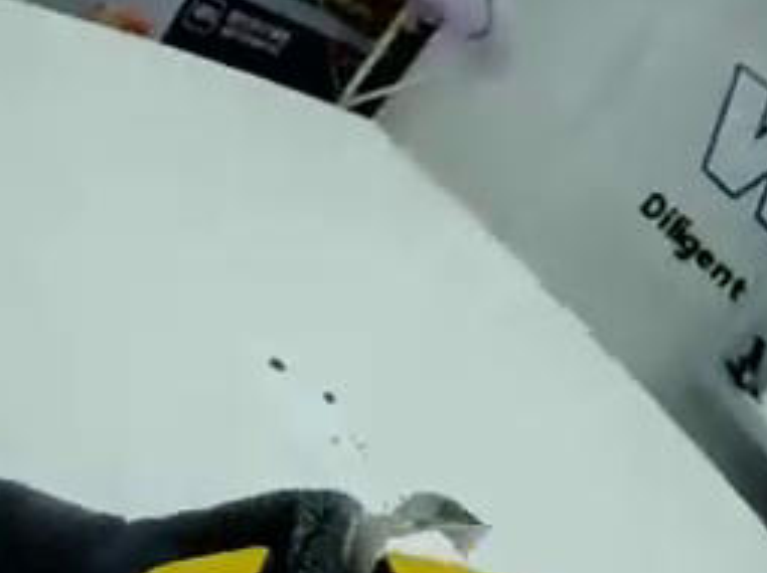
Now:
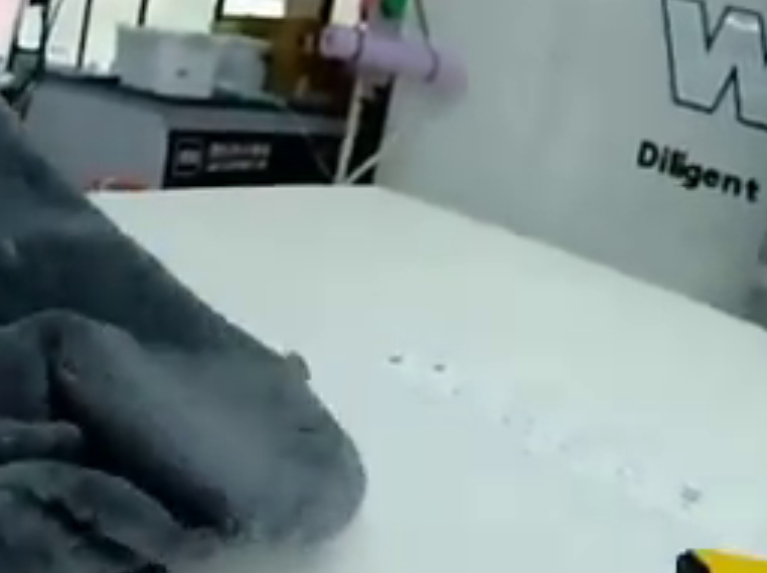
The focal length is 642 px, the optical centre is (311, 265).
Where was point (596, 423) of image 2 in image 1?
[489, 545]
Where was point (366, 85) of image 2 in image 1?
[411, 17]
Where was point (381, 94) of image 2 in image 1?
[422, 32]
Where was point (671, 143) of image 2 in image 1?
[682, 206]
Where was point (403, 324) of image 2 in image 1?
[315, 308]
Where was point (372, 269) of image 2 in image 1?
[316, 218]
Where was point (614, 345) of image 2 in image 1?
[550, 427]
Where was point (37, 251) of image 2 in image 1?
moved
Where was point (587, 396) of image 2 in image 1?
[494, 498]
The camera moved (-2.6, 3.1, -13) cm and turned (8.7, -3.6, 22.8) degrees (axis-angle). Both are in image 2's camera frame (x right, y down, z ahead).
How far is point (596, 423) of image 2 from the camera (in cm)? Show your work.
Same point in image 1: (489, 545)
Lens distortion: too large to triangulate
Depth by eye ~ 41.4 cm
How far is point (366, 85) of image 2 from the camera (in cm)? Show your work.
Same point in image 1: (411, 17)
Lens distortion: too large to triangulate
Depth by eye ~ 252.3 cm
